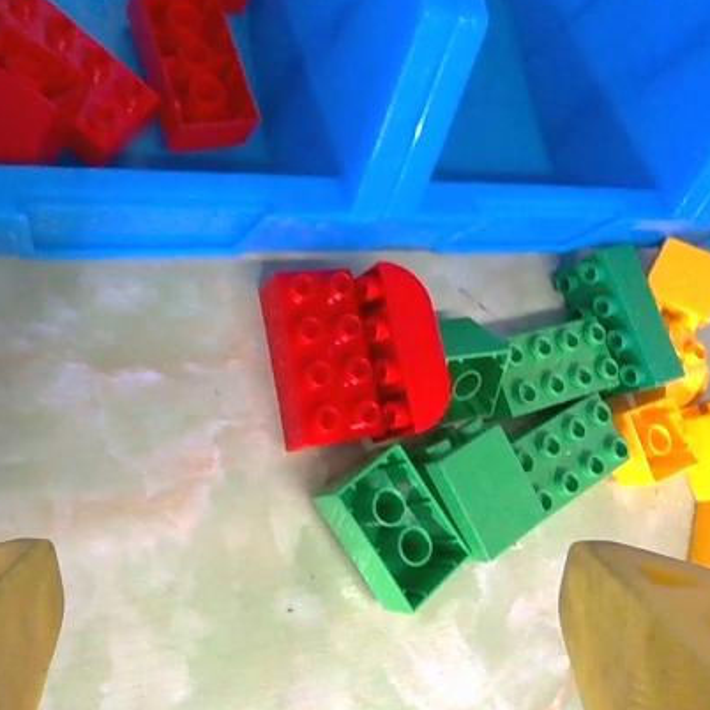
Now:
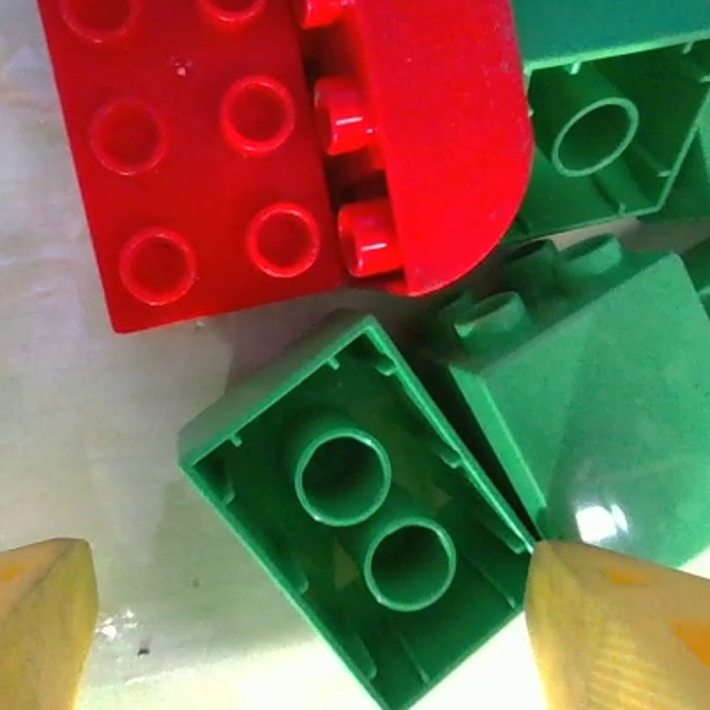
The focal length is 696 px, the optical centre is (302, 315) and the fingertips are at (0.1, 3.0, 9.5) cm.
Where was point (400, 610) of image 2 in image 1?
[412, 565]
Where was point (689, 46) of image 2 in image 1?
[495, 356]
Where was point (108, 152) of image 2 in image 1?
[313, 378]
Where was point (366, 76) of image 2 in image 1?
[397, 358]
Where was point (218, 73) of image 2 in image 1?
[345, 355]
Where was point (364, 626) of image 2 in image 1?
[397, 573]
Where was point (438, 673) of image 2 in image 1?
[428, 592]
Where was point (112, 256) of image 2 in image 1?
[310, 415]
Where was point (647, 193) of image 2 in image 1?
[486, 408]
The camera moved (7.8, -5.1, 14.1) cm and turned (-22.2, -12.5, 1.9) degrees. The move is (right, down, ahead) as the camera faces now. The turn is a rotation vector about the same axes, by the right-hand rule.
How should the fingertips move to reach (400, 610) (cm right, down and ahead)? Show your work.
In image 1: (412, 565)
Lens distortion: small
Without the rotation = (412, 565) rotated by (22.2, 12.5, -1.9) degrees = (570, 284)
Disparity in y = 284 − 610 = -326 px
Pixels from centre = 284 − 315 = -31 px
Depth = (focal length × move down − pixels from centre × move ahead) ÷ disparity = (696 × (-5.1) − (-31) × 14.1) ÷ (-326) = (-3549.6 − (-437.1)) ÷ (-326) = -3112.5 ÷ (-326) = 9.5 cm
Right of the camera = (x − centre x) × depth ÷ focal length = (400 − 302) × 9.5 ÷ 696 = 1.3 cm
Down from the camera = (y − centre y) × depth ÷ focal length = (610 − 315) × 9.5 ÷ 696 = 4.0 cm
Offset = (right, down, depth) − fingertips = (1.3, 4.0, 9.5) − (0.1, 3.0, 9.5) = (1.2, 1.0, 0.0) cm
Between the fingers? yes
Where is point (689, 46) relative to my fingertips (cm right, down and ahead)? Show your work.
In image 1: (495, 356)
Lens distortion: small
Without the rotation = (495, 356) rotated by (22.2, 12.5, -1.9) degrees = (688, 56)
Disparity in y = 56 − 46 = 10 px
Pixels from centre = 56 − 315 = -259 px
Depth = (focal length × move down − pixels from centre × move ahead) ÷ disparity = (696 × (-5.1) − (-259) × 14.1) ÷ 10 = (-3549.6 − (-3651.9)) ÷ 10 = 102.3 ÷ 10 = 10.2 cm
Right of the camera = (x − centre x) × depth ÷ focal length = (689 − 302) × 10.2 ÷ 696 = 5.7 cm
Down from the camera = (y − centre y) × depth ÷ focal length = (46 − 315) × 10.2 ÷ 696 = -3.9 cm
Offset = (right, down, depth) − fingertips = (5.7, -3.9, 10.2) − (0.1, 3.0, 9.5) = (5.6, -6.9, 0.7) cm
Between the fingers? no
